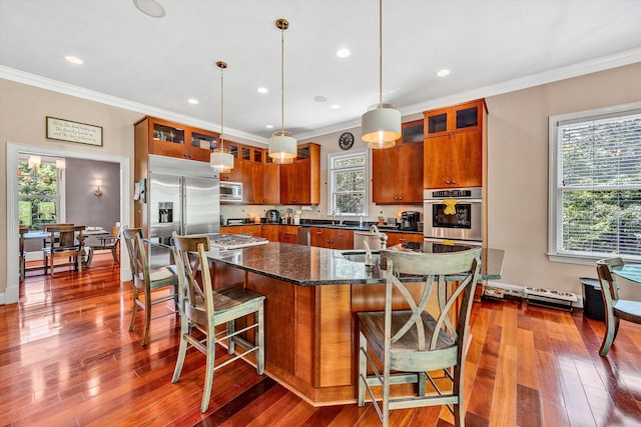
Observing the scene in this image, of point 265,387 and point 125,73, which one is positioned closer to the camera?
point 265,387

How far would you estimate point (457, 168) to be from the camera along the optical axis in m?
3.62

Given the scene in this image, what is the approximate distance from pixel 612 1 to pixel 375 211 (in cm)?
362

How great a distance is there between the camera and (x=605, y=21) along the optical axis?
2.46 metres

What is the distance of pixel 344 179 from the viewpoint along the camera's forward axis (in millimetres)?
5547

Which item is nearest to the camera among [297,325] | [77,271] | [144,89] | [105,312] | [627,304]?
[297,325]

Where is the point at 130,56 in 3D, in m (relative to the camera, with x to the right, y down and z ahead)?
(-2.16, -1.79, 3.04)

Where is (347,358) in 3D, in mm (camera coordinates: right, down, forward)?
(170, 928, 1707)

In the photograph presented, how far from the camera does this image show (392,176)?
4500mm

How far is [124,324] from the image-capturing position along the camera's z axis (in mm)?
2863

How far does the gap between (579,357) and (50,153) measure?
6.48 metres

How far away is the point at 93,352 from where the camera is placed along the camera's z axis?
230 centimetres

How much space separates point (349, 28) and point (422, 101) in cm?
223

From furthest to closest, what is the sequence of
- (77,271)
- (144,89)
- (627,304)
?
(77,271)
(144,89)
(627,304)

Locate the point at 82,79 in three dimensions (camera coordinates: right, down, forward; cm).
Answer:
(-320, -180, 359)

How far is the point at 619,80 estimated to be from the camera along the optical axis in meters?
3.03

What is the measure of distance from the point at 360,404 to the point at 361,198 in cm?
399

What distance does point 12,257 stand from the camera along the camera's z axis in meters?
3.53

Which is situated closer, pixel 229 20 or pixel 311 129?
pixel 229 20

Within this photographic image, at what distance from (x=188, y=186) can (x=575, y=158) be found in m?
5.61

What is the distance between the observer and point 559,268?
3.36m

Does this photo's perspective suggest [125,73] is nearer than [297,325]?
No

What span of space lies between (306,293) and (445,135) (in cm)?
313
